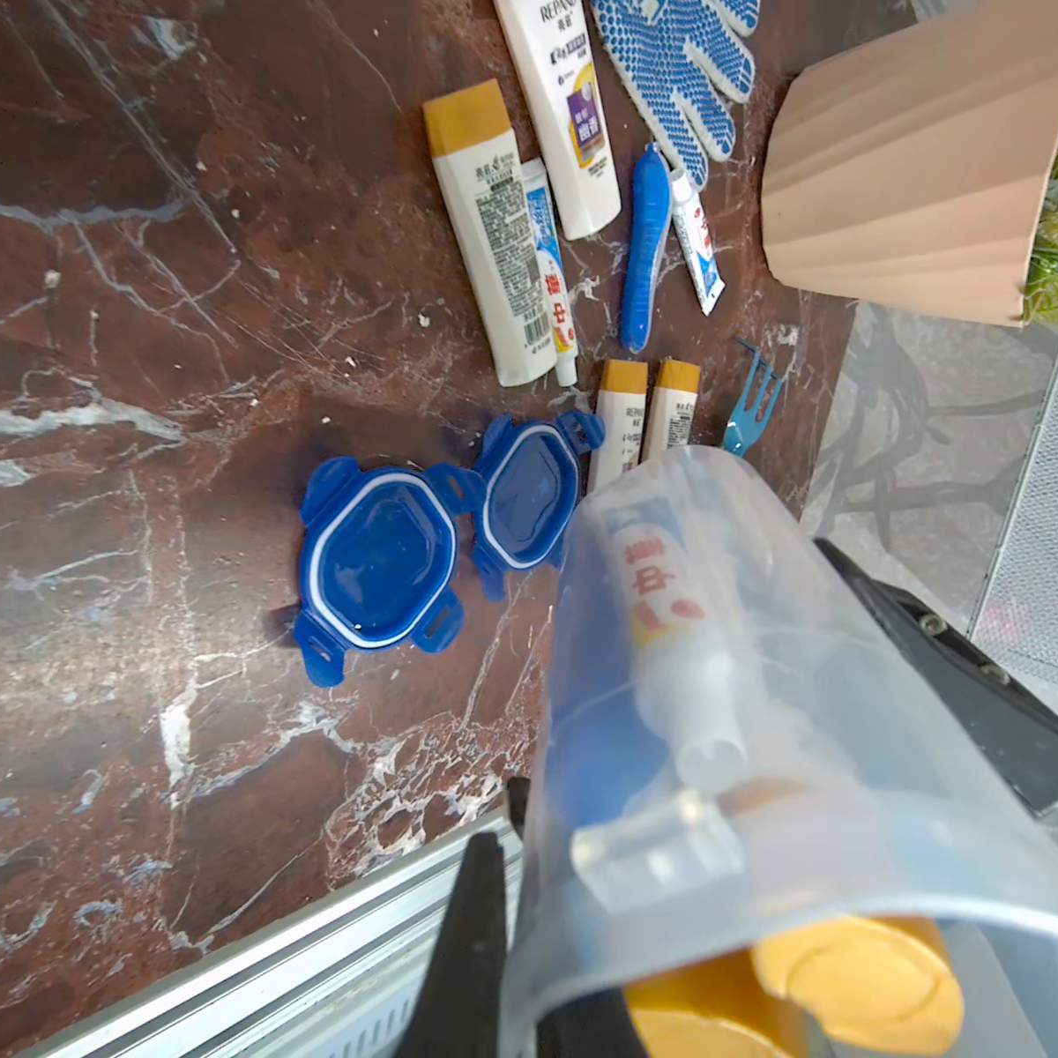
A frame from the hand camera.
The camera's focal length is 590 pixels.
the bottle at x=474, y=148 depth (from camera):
246 mm
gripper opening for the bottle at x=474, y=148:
34 mm
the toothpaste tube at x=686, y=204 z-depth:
377 mm
